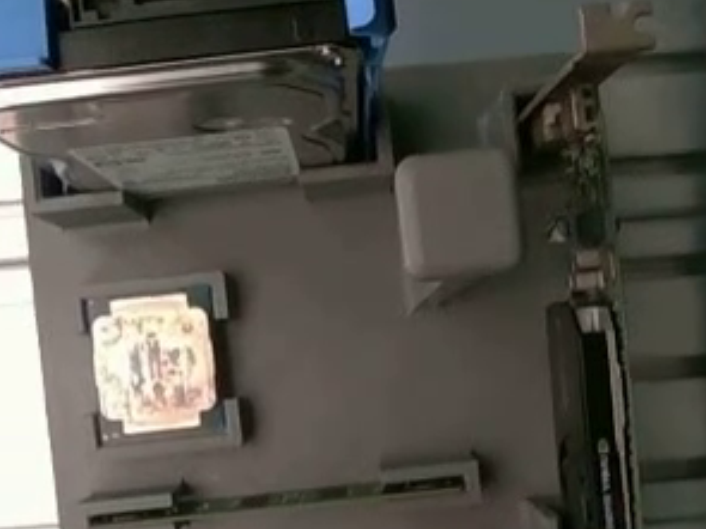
Prompt: quick depth q: does the square silver processor chip at (x=154, y=353) need to go farther from the cam or closer to the cam to get to the hard drive at (x=197, y=87)?
Response: Closer

Prompt: Is the square silver processor chip at (x=154, y=353) too wide for the robot's fingers, which open to 100 millimetres? Return a boolean.
Response: False

Prompt: How far should the hard drive at (x=197, y=87) move left/right, up/down and forward/back, in the camera's frame, to reach where the white label at (x=250, y=154) is? In mm, please.
Response: Right by 2 millimetres; down by 0 millimetres; forward by 73 millimetres

Prompt: In the frame, which way do you look from the hard drive at (x=197, y=87) to find the square silver processor chip at (x=154, y=353): down or up?
Response: Down

